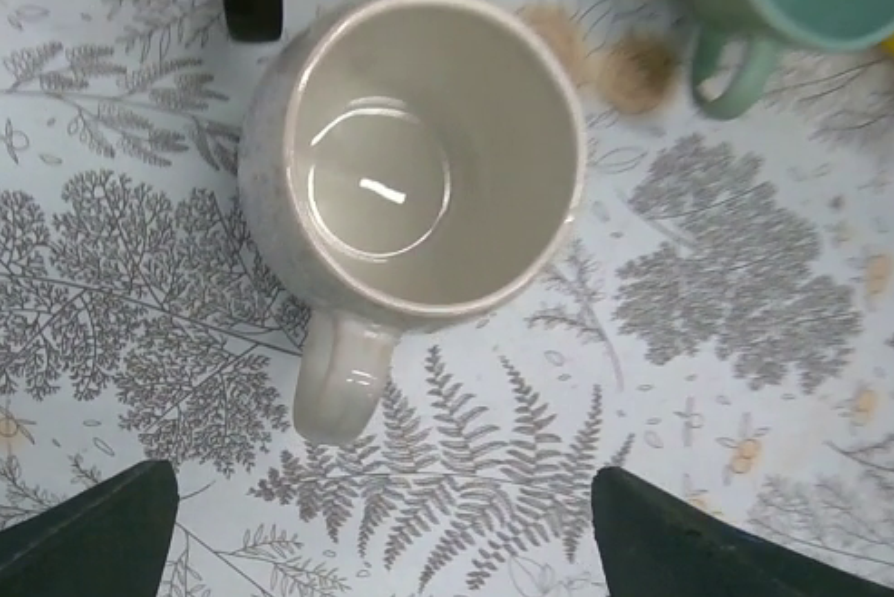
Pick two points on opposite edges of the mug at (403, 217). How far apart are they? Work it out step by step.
Actual span ≈ 8.1 cm
Opposite edges: (270, 67), (487, 311)
Span in pixels = √((487 − 270)² + (311 − 67)²) = 327 px
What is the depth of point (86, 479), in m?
0.259
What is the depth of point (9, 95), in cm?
22.8
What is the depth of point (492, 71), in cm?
19.0
